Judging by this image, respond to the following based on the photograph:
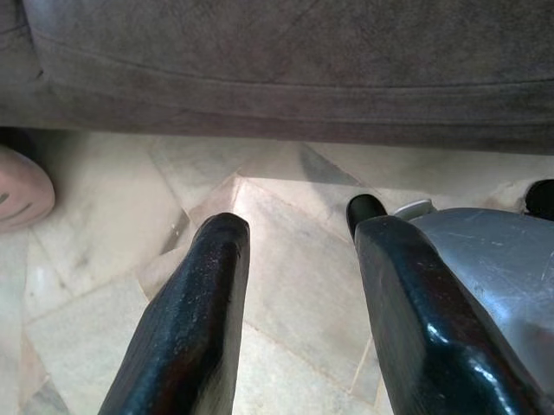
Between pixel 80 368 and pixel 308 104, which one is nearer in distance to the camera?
pixel 308 104

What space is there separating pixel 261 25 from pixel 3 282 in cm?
84.2

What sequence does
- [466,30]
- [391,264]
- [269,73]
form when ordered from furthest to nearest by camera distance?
1. [269,73]
2. [466,30]
3. [391,264]

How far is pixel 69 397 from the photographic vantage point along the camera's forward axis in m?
0.735

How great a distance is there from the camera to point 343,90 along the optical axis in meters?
0.249

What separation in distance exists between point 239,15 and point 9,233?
0.805 metres

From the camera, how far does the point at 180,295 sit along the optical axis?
6.2 centimetres

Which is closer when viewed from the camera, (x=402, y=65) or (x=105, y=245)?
(x=402, y=65)

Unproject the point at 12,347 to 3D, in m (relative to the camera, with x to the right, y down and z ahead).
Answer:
(-0.580, 0.307, 0.758)

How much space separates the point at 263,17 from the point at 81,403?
33.10 inches

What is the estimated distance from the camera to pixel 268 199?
651 millimetres

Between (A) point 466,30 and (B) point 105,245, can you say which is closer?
(A) point 466,30

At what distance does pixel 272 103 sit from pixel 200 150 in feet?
1.415

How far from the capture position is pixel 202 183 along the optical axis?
68.5 cm

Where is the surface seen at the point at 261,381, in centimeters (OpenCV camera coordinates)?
(-3.5, 32.8, 65.4)

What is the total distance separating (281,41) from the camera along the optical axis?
0.225 m

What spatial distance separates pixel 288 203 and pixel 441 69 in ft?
1.461

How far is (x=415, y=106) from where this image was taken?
0.252 metres

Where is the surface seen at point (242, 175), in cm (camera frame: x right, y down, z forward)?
(-7.2, -6.0, 67.3)

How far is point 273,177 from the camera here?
66.1 centimetres

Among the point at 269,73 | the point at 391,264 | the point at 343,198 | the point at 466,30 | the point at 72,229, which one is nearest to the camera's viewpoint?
the point at 391,264

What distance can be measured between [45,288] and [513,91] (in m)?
0.874

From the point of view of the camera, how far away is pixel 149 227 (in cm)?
70.7
